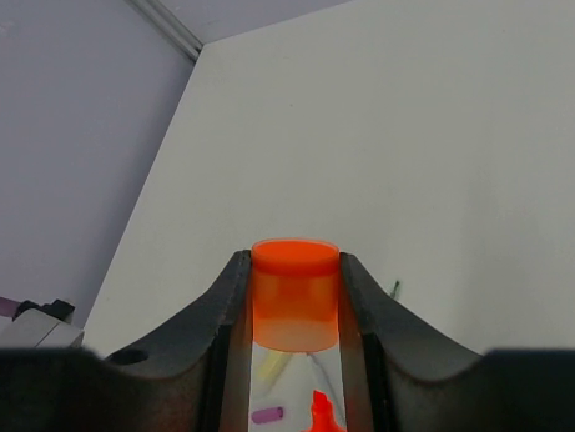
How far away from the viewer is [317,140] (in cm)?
62.0

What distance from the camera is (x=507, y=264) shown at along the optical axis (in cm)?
41.9

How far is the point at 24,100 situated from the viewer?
68.8 cm

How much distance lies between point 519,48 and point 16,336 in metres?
0.528

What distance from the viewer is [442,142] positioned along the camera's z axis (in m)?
0.512

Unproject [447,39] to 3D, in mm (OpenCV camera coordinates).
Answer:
(191, -212, 572)

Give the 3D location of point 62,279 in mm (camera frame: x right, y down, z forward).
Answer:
(-333, 93, 735)

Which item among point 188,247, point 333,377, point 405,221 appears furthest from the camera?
point 188,247

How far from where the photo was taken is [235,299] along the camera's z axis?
107mm

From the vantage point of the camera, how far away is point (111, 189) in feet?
2.620

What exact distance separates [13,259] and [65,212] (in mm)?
98

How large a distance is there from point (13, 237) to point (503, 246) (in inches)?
24.46

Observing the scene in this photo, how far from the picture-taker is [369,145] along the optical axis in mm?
568

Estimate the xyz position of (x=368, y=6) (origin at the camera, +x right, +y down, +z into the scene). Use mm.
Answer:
(115, -296, 680)

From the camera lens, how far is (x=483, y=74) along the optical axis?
0.521 meters

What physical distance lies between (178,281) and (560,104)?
1.597 feet

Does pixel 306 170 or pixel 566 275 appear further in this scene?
pixel 306 170

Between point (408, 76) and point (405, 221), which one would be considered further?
point (408, 76)

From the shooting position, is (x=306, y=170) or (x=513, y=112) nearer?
(x=513, y=112)

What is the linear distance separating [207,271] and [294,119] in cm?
23.3

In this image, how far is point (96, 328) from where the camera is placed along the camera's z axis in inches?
27.59

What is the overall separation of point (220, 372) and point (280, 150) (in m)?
0.583

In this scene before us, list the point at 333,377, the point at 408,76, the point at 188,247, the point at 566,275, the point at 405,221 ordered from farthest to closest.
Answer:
1. the point at 188,247
2. the point at 408,76
3. the point at 405,221
4. the point at 333,377
5. the point at 566,275
